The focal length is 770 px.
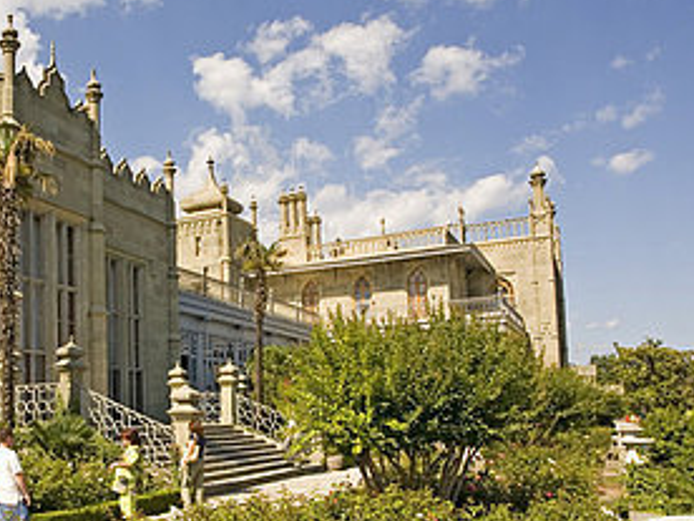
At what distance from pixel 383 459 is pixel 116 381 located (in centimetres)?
898

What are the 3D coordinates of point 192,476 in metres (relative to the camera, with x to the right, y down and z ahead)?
(-2.45, 3.45, 11.88)

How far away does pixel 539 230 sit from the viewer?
133 ft

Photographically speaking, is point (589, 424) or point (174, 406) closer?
point (174, 406)

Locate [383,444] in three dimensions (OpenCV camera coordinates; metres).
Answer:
(0.51, 2.74, 11.57)

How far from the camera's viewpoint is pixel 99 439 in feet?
45.1

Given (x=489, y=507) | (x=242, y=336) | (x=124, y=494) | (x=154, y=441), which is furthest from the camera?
(x=242, y=336)

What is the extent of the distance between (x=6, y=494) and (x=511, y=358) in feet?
27.0

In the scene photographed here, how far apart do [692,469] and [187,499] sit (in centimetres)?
711

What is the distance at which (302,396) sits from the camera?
40.2 feet

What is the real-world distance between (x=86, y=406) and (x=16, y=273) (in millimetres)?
3308

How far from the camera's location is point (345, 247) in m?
38.6

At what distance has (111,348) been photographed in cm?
1904

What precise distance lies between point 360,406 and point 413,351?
1.25m

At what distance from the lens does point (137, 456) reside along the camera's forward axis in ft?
35.5

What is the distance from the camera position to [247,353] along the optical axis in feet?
94.2

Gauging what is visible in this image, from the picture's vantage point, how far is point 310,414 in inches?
473

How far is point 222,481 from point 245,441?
155 inches

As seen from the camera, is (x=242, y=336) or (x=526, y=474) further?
(x=242, y=336)

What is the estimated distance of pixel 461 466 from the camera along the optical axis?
13.7 m

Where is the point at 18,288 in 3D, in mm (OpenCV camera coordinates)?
(-6287, 499, 14046)

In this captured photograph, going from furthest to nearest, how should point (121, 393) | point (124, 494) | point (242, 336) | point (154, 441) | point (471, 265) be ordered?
point (471, 265), point (242, 336), point (121, 393), point (154, 441), point (124, 494)

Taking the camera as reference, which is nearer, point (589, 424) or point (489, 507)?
point (489, 507)
